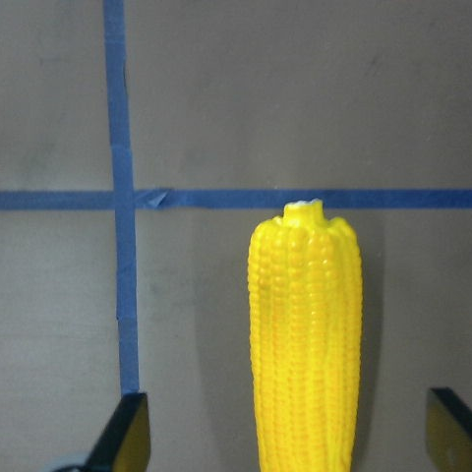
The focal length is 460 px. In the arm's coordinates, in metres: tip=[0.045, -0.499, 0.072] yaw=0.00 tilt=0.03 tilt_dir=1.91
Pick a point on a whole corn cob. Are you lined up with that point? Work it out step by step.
Whole corn cob: pixel (304, 256)
Spot straight below the gripper: (280, 367)
Error right in the image: about 0.011 m
Error up in the image: about 0.048 m
Image right, in the arm's axes = (cos(yaw), sin(yaw)) = (cos(0.00), sin(0.00)) = (1.000, 0.000)
Image up, in the arm's axes = (-sin(yaw), cos(yaw)) = (0.000, 1.000)
Move = error right * image right + error up * image up = 0.011 * (1.000, 0.000) + 0.048 * (0.000, 1.000) = (0.011, 0.048) m
Target = tip + move = (0.045, -0.499) + (0.011, 0.048) = (0.056, -0.451) m
Length of the move = sqrt(0.011^2 + 0.048^2) = 0.049 m
Lined up (within 0.02 m)? 0.049 >= 0.02, so no
